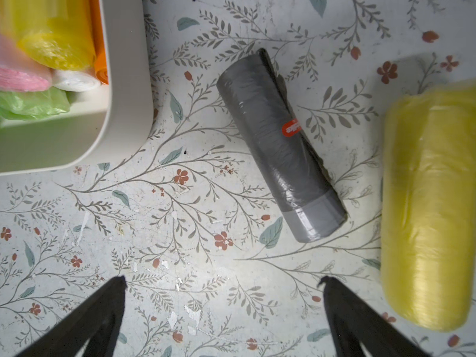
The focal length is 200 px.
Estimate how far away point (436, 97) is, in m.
0.13
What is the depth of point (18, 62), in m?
0.15
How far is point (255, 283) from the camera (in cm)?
20.5
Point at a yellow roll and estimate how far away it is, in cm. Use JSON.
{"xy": [431, 200], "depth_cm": 14.0}
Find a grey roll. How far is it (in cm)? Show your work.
Position in the image: (280, 145)
Endpoints: (255, 162), (305, 136)
Size in the image = sqrt((305 - 255)^2 + (162 - 136)^2) = 56 px
Real size ≈ 4.4 cm
Depth = focal length * real size / size in the image = 200 * 4.4 / 56 = 15.7 cm
